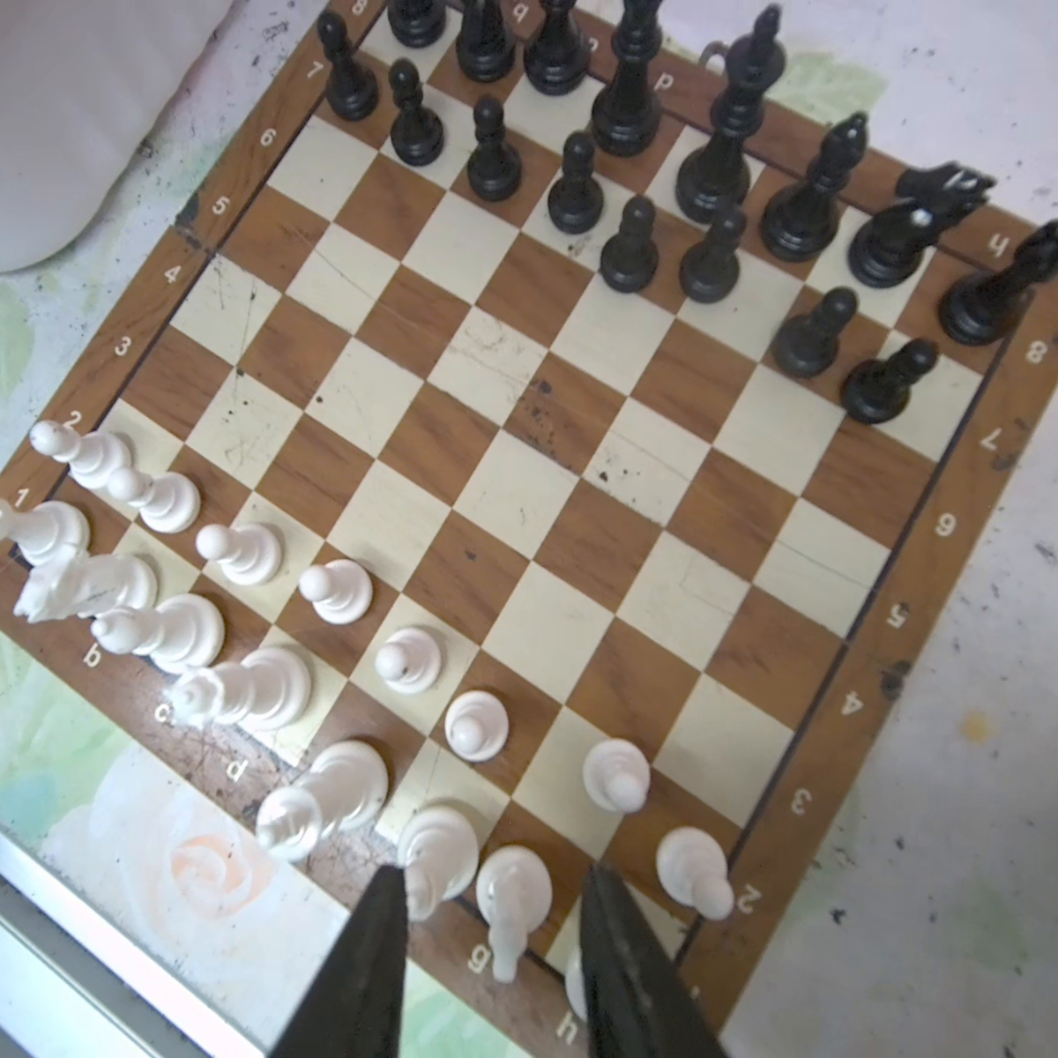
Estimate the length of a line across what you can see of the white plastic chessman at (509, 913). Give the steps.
True size ~ 1.6 cm
Edges: (485, 919), (551, 904)
Size in the image = sqrt((551 - 485)**2 + (919 - 904)**2) = 68 px
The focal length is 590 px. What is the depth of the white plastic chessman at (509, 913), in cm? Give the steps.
Distance = focal length * true size / size in the image = 590 * 1.6 / 68 = 13.9 cm
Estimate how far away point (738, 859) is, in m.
0.144
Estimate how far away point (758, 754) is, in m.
0.147
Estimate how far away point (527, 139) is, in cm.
17.7
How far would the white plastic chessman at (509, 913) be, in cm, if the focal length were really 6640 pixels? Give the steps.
Distance = focal length * true size / size in the image = 6640 * 1.6 / 68 = 156.2 cm
